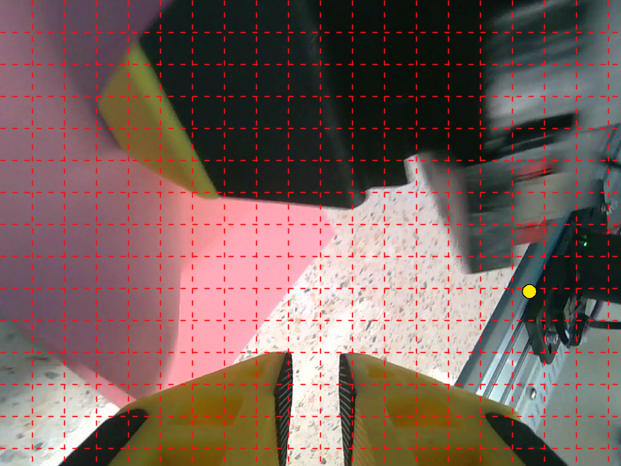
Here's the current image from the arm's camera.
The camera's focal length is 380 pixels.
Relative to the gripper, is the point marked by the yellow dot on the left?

no

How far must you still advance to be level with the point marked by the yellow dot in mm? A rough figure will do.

196mm

